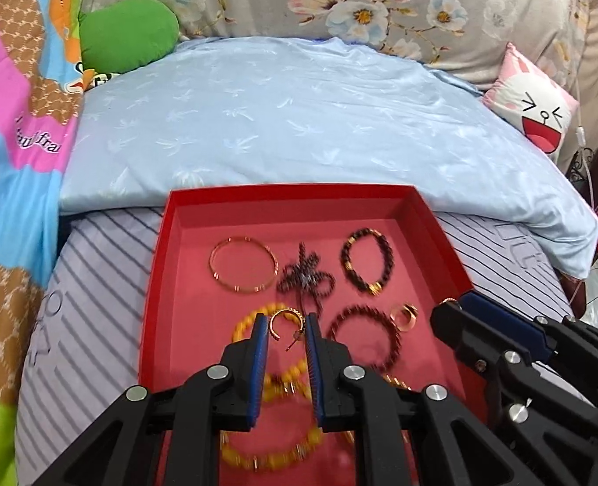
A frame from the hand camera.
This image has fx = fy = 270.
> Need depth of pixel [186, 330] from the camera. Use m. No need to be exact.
0.19 m
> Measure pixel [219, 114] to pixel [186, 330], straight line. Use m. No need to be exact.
0.30 m
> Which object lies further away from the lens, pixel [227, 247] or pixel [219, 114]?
pixel [219, 114]
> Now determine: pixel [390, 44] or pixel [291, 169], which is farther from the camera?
pixel [390, 44]
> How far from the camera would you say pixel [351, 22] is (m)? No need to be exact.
0.70 m
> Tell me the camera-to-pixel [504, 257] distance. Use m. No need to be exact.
0.28 m
